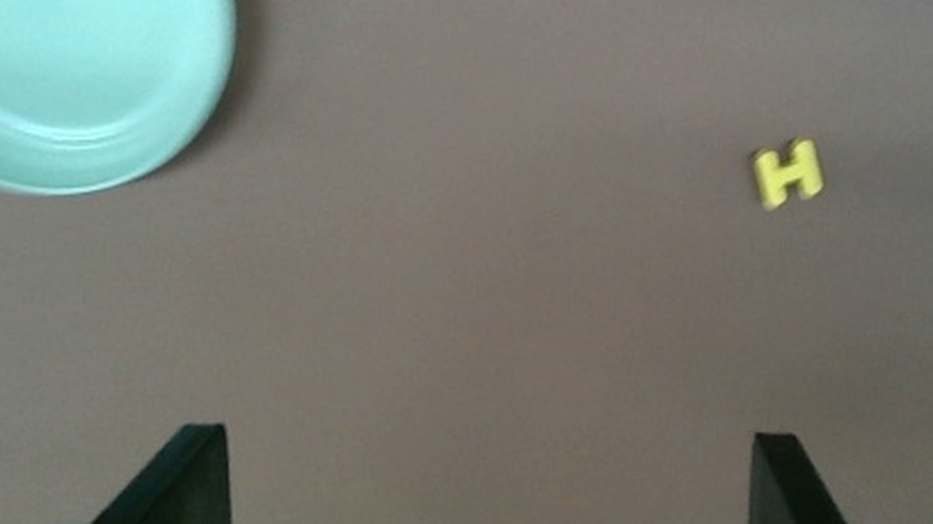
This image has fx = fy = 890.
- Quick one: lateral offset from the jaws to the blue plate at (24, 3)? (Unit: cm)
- About 25.7 cm left, I think.
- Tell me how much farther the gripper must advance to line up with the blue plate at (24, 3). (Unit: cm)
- About 29.5 cm along the axis.
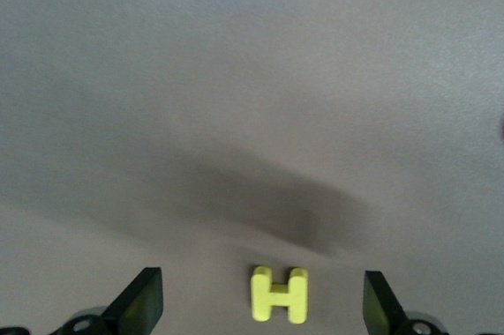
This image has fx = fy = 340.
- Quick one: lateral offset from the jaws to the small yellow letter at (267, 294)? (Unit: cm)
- About 0.1 cm right, I think.
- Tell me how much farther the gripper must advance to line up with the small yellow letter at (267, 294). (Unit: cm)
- About 1.9 cm along the axis.
